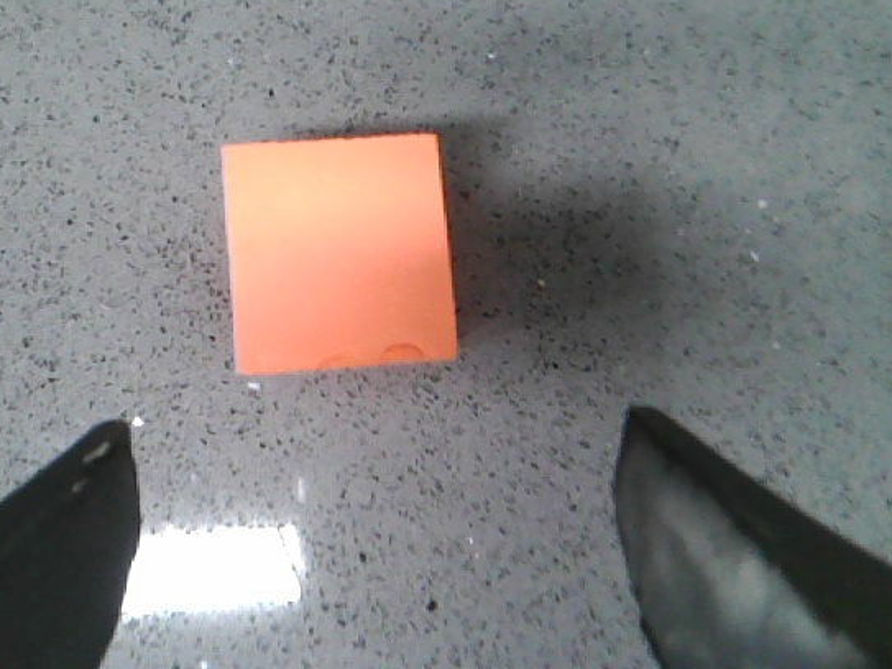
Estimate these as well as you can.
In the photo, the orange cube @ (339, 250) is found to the left of the gripper.
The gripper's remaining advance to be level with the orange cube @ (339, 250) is 10 centimetres.
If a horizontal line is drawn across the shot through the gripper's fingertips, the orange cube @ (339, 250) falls above it.
